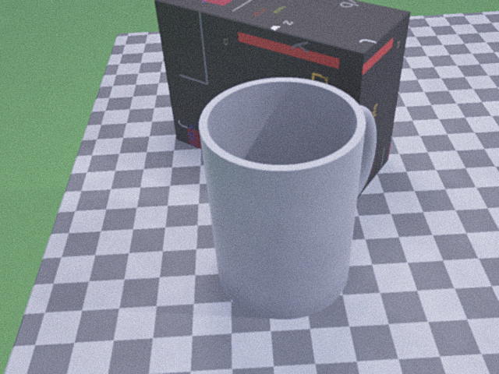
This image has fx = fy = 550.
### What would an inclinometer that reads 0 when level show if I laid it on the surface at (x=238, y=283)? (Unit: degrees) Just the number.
90

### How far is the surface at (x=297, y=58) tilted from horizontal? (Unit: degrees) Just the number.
90

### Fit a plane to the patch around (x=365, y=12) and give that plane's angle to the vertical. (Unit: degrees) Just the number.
90

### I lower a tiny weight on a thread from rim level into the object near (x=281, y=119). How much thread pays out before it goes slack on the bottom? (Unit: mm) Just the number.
129

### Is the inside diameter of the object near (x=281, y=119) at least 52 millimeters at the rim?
Yep.

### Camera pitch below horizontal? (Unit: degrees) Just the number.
40

